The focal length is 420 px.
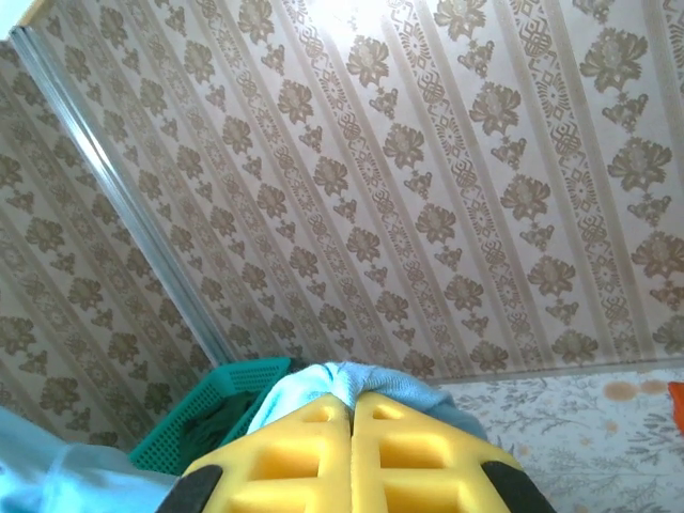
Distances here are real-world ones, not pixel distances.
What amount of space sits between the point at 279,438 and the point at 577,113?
23.53 inches

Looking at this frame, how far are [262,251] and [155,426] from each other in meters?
0.445

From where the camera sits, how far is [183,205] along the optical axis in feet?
2.948

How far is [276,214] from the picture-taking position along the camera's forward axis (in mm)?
807

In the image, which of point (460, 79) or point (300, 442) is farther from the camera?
point (460, 79)

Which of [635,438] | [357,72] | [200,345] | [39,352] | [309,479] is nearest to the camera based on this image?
[309,479]

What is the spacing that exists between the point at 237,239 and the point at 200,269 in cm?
15.7

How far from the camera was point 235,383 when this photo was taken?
102.0cm

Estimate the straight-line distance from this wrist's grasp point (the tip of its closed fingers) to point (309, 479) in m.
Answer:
0.034

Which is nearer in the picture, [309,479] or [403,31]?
[309,479]

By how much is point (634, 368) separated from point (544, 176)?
0.320 metres

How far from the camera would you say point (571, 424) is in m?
0.578

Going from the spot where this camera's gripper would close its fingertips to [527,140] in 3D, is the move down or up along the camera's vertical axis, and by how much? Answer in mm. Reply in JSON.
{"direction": "up", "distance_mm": 195}

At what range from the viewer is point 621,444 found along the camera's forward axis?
52.2cm

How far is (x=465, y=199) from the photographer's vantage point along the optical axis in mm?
644

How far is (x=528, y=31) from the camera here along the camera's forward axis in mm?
516

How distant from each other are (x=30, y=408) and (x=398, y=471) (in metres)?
0.891

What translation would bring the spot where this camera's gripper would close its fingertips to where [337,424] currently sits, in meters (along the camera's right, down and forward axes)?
(-0.003, -0.005, -0.018)

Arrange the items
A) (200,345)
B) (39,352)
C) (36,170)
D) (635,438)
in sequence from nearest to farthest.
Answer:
(635,438)
(39,352)
(36,170)
(200,345)

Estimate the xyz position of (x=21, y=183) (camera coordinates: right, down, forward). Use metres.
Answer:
(-0.619, -0.140, 0.789)

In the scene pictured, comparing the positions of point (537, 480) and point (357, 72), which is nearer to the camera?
point (537, 480)

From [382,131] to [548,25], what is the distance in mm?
257

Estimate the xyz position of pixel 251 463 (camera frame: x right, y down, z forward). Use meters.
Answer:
(-0.015, 0.032, 0.065)

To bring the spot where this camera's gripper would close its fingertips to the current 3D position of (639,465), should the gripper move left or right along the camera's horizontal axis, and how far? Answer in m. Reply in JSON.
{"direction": "right", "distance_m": 0.348}

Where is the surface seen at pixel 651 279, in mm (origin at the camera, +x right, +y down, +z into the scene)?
(434, 33, 585)

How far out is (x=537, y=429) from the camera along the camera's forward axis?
598 mm

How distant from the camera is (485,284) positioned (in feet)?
2.275
